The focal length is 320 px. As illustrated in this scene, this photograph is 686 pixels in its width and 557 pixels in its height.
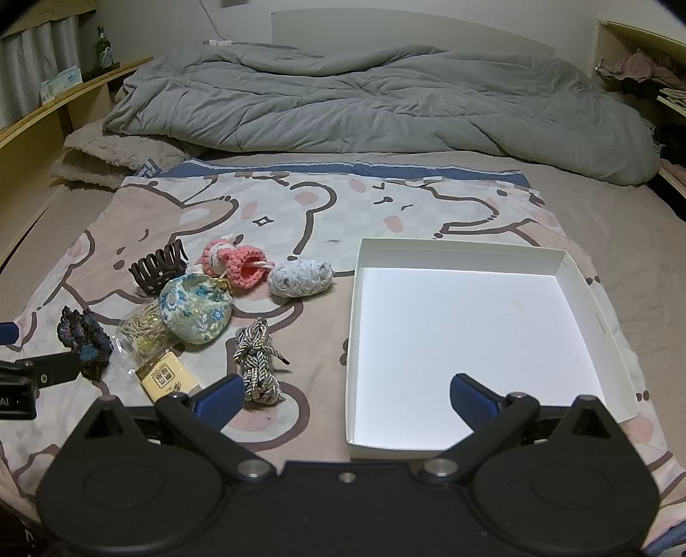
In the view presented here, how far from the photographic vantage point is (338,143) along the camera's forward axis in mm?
739

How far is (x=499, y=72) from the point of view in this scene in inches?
31.39

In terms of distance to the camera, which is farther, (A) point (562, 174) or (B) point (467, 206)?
(A) point (562, 174)

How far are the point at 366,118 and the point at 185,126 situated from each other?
471 mm

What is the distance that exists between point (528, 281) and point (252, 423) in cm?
41.1

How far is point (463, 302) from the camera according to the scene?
39.6 centimetres

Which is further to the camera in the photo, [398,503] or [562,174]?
[562,174]

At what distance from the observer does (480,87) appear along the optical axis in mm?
811

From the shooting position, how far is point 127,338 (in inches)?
12.68

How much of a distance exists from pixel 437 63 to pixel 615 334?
980 millimetres

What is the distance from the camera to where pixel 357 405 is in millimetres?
306

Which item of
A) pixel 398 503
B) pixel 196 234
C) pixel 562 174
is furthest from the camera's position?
pixel 562 174

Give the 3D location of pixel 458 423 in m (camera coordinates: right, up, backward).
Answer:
(0.108, -0.125, -0.289)

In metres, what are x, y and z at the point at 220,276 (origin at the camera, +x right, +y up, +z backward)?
(-0.177, 0.029, -0.409)

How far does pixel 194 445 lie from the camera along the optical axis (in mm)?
61

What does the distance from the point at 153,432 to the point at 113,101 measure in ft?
4.430

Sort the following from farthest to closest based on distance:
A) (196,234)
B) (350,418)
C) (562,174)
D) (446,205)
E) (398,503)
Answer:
1. (562,174)
2. (446,205)
3. (196,234)
4. (350,418)
5. (398,503)

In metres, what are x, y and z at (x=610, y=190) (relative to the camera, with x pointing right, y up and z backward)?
(0.767, 0.315, -0.668)

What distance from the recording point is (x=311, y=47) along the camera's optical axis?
942 millimetres

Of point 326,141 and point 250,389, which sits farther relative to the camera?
point 326,141

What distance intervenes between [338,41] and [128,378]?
1254 mm

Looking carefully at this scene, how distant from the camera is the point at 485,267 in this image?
0.429 metres

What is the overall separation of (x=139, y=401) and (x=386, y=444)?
276 mm
